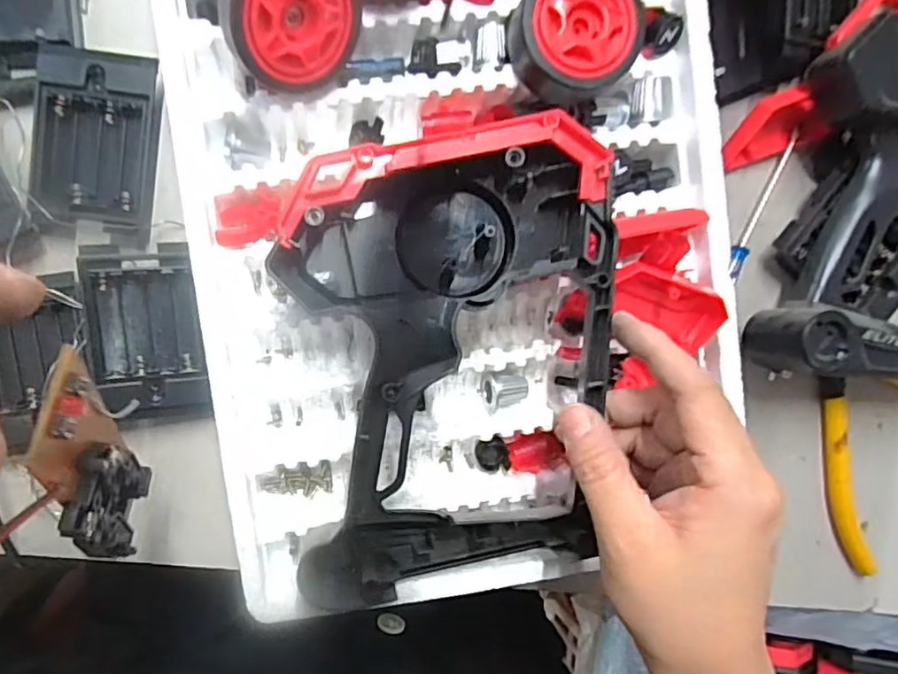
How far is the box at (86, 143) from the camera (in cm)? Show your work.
Edge pixels: (110, 51), (110, 230)
Actual size ≈ 8.6 cm
Apparent size = 230 - 51 = 179 px
Focal length ≈ 610 px
Depth = focal length × actual size / apparent size = 610 × 8.6 / 179 = 29.3 cm
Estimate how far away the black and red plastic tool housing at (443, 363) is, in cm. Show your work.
Edge pixels: (399, 144), (399, 603)
Actual size ≈ 20.5 cm
Apparent size = 603 - 144 = 459 px
Depth = focal length × actual size / apparent size = 610 × 20.5 / 459 = 27.2 cm
